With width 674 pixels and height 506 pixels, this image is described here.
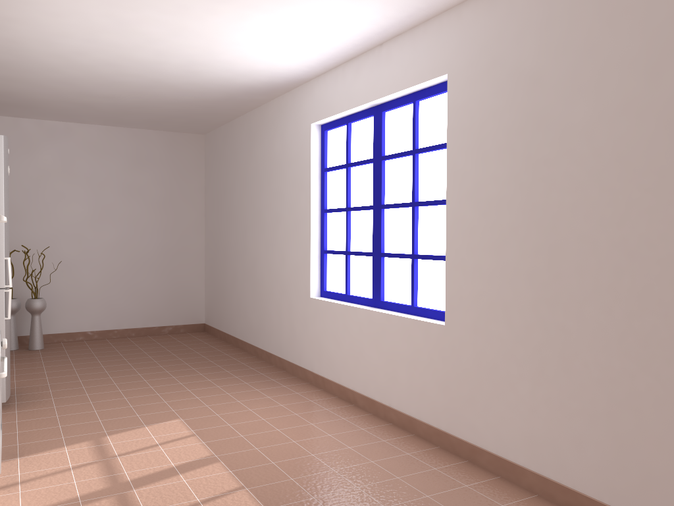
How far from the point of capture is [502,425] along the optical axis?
117 inches

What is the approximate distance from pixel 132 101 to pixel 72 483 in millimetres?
3805

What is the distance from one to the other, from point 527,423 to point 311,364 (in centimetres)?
231

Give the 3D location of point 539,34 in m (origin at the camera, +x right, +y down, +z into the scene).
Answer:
(0.95, -1.02, 2.74)

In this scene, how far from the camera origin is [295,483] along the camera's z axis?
2.87 meters

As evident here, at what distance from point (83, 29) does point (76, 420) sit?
250 cm

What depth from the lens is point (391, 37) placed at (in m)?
3.76

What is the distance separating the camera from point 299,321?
5.04m

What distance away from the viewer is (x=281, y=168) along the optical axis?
210 inches

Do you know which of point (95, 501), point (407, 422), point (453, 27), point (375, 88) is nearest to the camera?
point (95, 501)

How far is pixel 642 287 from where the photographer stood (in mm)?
2304

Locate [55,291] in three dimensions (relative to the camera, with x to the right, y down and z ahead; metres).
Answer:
(-3.19, 0.44, 6.62)

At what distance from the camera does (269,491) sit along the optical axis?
2783mm

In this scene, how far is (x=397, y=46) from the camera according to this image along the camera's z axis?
3.73m

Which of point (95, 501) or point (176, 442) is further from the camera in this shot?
point (176, 442)

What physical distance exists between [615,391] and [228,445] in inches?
83.1

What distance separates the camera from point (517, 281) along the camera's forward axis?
113 inches

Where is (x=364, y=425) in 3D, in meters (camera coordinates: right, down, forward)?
(0.18, 1.11, 3.77)

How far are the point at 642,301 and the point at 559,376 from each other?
54 centimetres

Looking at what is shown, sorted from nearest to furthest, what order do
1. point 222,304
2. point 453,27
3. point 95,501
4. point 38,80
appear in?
point 95,501
point 453,27
point 38,80
point 222,304

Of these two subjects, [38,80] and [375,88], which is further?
[38,80]

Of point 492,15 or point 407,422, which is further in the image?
point 407,422

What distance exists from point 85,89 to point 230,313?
2758 millimetres
